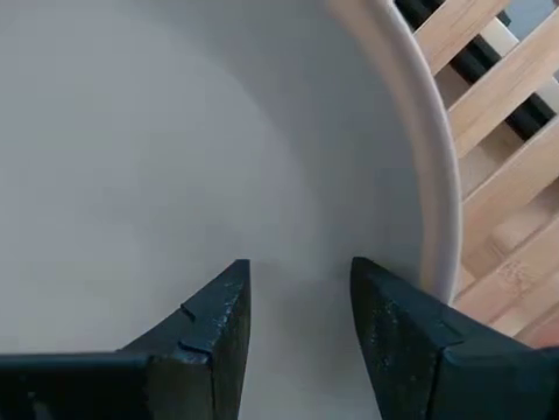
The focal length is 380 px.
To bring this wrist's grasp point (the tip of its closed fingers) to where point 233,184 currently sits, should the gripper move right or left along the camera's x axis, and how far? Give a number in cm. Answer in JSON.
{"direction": "left", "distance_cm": 2.1}

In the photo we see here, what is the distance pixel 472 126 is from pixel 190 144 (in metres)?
0.094

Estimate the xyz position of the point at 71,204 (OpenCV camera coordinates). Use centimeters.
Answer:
(-6.8, -0.2, 12.1)

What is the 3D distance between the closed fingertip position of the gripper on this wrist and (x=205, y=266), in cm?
3.3

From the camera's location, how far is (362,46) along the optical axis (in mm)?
89

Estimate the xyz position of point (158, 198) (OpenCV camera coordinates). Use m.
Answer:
(-0.038, -0.004, 0.118)

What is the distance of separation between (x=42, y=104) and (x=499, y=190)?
0.152 m

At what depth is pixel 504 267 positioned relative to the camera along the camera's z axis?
0.136 metres

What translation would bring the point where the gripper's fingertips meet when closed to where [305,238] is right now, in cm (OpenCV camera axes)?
(0.0, -1.0, 0.3)

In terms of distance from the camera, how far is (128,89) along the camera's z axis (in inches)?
4.34

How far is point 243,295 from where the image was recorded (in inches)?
3.32

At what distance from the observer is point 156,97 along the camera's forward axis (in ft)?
0.361

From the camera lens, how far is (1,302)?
4.97 inches

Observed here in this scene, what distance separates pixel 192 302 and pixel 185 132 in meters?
0.057

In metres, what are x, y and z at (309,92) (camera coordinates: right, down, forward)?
(0.008, -0.031, 0.101)

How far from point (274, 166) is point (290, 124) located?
0.013 metres

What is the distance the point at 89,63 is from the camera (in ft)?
0.356

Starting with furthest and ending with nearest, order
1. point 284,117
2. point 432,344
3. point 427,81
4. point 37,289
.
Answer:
1. point 37,289
2. point 284,117
3. point 427,81
4. point 432,344

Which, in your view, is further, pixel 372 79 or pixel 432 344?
pixel 372 79

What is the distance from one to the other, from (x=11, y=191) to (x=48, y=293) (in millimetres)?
36

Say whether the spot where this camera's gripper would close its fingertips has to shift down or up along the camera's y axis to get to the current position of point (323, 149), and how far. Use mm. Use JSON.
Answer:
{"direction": "up", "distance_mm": 35}

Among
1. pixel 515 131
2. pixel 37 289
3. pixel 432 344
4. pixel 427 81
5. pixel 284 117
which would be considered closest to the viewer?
pixel 432 344

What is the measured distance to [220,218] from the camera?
0.116m

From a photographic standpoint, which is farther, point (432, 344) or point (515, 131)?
point (515, 131)

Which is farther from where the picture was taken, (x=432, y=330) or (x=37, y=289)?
(x=37, y=289)

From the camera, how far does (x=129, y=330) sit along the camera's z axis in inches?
5.01

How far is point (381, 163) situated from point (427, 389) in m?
0.054
